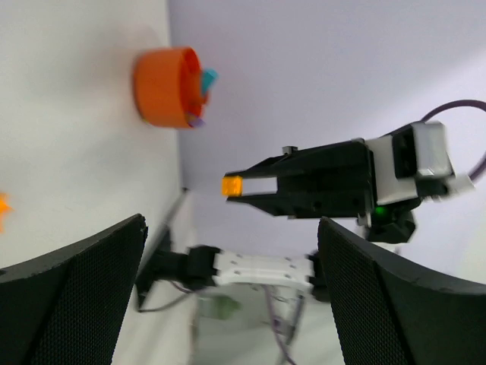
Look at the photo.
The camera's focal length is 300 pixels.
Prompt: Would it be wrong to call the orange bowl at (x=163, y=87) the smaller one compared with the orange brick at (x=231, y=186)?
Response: Yes.

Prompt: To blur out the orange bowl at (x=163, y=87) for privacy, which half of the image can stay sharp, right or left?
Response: Right.

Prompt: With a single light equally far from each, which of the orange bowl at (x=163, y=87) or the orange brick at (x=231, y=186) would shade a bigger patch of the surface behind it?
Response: The orange bowl.

